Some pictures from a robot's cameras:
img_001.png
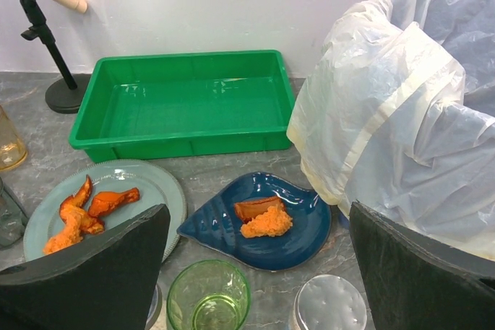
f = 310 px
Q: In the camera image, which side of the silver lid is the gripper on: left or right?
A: Left.
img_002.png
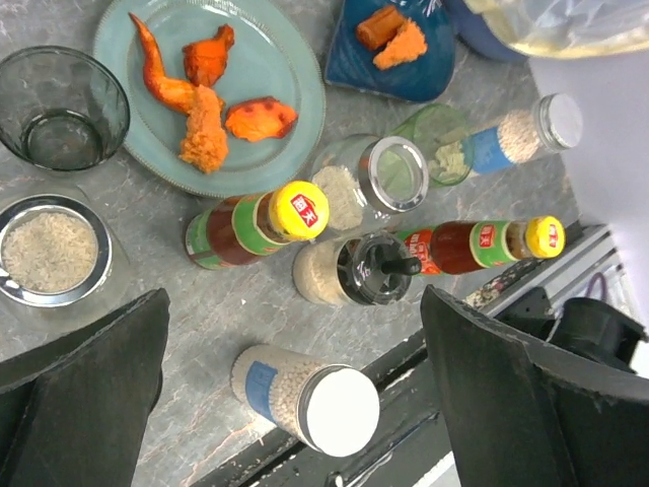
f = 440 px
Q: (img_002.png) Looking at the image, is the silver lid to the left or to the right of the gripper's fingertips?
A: Left.
